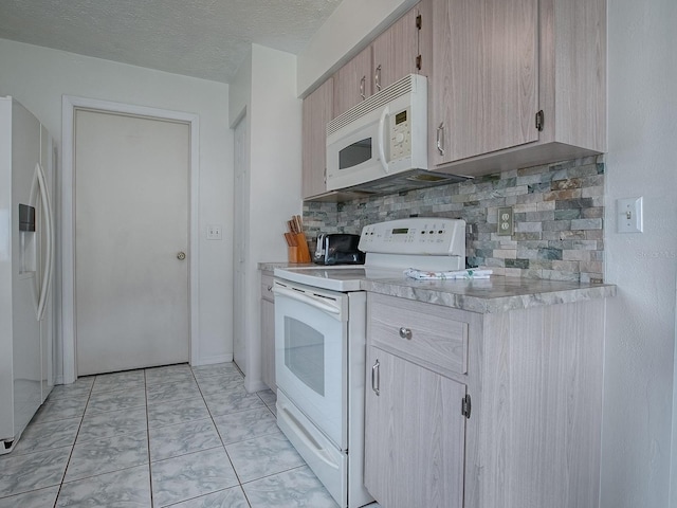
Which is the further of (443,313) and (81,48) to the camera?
(81,48)

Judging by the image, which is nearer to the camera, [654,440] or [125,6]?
[654,440]

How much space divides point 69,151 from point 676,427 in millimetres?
3477

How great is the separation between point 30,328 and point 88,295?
2.58ft

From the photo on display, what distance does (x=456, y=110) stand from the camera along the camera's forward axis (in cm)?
140

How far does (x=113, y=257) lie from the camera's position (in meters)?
2.86

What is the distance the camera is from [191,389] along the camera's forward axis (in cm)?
256

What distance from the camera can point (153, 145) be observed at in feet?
9.75

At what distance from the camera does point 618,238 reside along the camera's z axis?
117 cm

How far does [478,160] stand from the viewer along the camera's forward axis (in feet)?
4.44

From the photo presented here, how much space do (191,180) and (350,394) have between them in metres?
2.34

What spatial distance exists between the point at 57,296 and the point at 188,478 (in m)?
1.83

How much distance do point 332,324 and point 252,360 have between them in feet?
4.32

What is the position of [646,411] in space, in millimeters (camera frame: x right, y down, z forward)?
(906, 462, 1113)

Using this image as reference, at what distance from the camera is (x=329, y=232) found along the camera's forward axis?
2.82 m

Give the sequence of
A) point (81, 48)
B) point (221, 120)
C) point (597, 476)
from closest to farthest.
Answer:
point (597, 476) < point (81, 48) < point (221, 120)

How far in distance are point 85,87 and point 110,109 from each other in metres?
0.20

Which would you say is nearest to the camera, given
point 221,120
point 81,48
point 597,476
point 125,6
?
point 597,476

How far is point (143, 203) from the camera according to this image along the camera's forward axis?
294cm

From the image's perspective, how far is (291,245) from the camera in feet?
8.59

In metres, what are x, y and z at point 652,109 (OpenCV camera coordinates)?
(0.91, -0.42, 1.10)

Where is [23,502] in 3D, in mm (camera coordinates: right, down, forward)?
(-1185, 934, 1426)

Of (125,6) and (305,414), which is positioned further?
(125,6)
